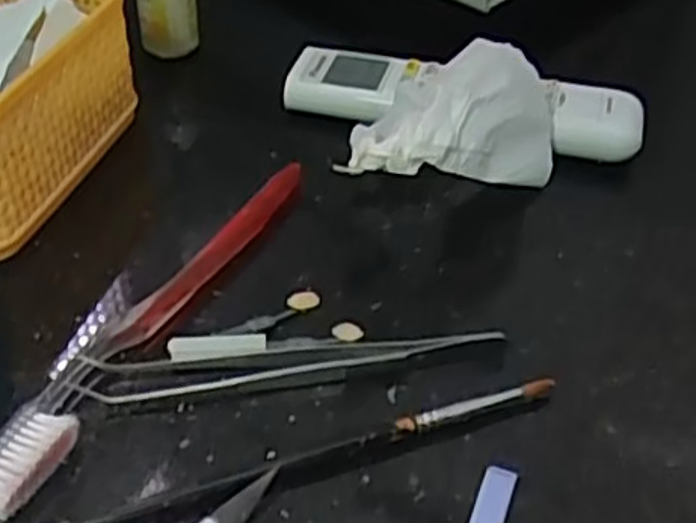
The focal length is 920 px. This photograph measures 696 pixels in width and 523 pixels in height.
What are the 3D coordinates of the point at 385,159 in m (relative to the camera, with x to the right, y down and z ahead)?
(0.016, -0.043, 0.386)

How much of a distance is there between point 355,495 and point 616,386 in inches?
3.93

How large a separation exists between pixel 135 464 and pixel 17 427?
0.038m

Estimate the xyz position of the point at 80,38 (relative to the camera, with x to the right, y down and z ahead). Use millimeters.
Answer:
(-108, -90, 369)

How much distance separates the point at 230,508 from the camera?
271 millimetres

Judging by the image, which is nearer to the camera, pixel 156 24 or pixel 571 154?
pixel 571 154

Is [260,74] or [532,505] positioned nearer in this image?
[532,505]

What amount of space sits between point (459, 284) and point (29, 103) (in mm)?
175

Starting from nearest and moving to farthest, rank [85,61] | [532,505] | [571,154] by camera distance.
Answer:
[532,505] < [85,61] < [571,154]

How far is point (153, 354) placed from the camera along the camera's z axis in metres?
0.316

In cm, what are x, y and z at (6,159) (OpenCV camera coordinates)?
(-12.6, -3.8, 33.8)

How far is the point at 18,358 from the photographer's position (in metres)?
0.323

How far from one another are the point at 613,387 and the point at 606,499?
46 millimetres

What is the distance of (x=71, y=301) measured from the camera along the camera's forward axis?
0.348 meters

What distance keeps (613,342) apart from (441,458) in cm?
8.2

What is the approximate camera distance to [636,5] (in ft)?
2.182

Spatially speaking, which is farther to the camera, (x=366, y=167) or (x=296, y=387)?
(x=366, y=167)

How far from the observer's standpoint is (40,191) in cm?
36.4

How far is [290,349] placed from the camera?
0.315 m

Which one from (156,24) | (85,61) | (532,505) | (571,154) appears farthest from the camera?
(156,24)

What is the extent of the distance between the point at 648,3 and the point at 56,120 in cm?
48.3

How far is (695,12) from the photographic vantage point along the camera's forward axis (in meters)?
0.740

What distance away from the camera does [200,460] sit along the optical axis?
0.289 m
